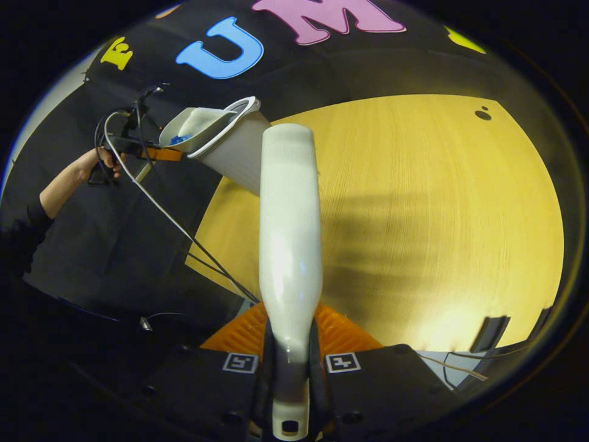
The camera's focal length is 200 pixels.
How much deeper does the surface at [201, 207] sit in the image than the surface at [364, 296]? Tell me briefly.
647 mm, approximately.
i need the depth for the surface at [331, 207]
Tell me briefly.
414 mm from the camera.
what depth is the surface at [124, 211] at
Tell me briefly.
It's 662 mm away.
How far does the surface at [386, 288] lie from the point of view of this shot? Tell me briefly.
282 mm or so.
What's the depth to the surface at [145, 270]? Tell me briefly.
I'd estimate 774 mm.
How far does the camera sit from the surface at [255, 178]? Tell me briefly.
It's about 468 mm away.
